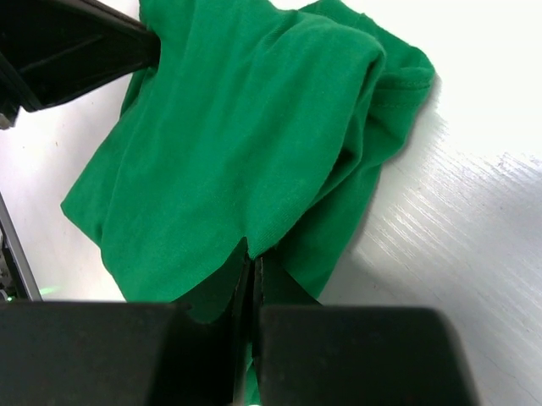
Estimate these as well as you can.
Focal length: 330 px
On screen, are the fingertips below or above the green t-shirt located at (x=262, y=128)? below
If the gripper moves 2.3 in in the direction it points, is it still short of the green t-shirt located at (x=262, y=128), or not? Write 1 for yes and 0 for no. 0
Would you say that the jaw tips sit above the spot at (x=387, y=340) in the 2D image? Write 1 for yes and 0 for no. 1
